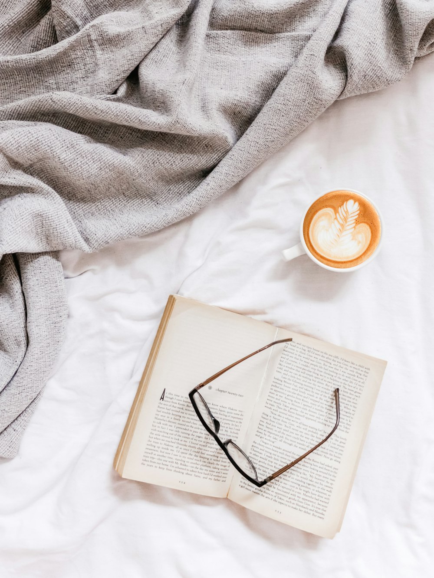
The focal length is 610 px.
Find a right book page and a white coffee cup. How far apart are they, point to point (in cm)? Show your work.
Right book page: at (306, 426), depth ≈ 68.5 cm
White coffee cup: at (306, 250), depth ≈ 66.2 cm
Gap in the image plane ≈ 19.5 cm
Depth gap = 68.5 - 66.2 = 2.3 cm
Straight-line distance = √(gap in the image plane² + depth gap²) = √(19.5² + 2.3²) = 19.6 cm
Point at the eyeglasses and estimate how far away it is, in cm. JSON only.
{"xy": [229, 444], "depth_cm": 68.1}
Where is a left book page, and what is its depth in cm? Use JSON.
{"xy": [172, 409], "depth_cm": 67.9}
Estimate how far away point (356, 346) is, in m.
0.697
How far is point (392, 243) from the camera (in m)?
0.702
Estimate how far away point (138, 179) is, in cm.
67.4
